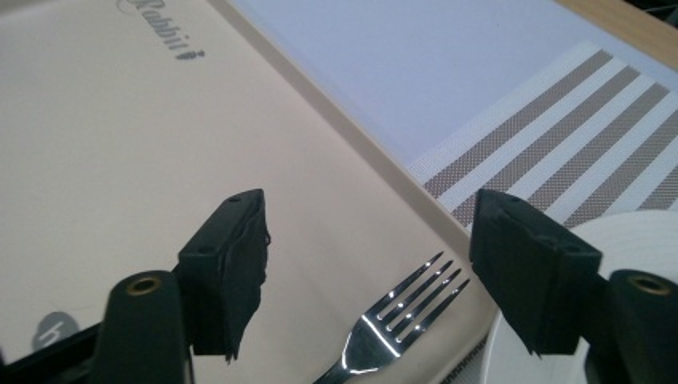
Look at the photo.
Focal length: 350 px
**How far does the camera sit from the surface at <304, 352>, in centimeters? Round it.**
16 centimeters

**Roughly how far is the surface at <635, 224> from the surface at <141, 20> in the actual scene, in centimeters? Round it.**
34 centimeters

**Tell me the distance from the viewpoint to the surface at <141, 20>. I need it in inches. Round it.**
10 inches

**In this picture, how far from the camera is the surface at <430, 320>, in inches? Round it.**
6 inches

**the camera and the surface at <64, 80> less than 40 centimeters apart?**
yes

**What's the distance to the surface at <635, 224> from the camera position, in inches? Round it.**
6 inches

